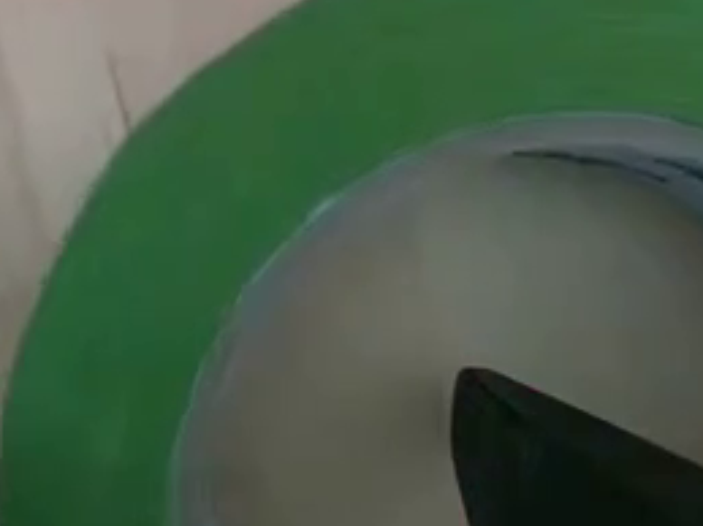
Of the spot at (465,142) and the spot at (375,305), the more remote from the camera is the spot at (375,305).
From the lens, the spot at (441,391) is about 12.0cm away.
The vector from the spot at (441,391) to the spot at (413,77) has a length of 4.7cm.
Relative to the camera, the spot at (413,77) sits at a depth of 8.9cm.
